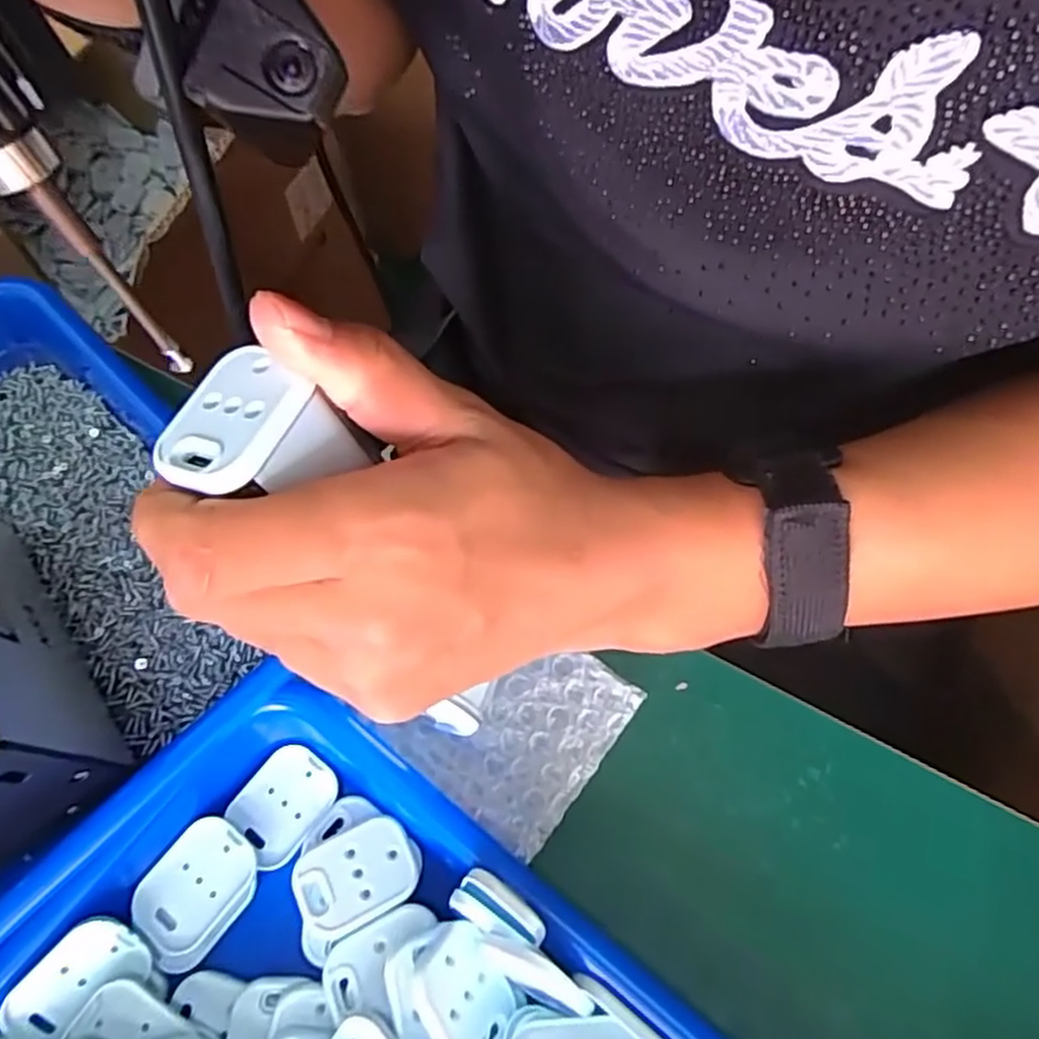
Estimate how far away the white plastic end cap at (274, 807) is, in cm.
26.3
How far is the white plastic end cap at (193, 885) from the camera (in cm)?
25.0
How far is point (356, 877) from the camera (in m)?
0.24
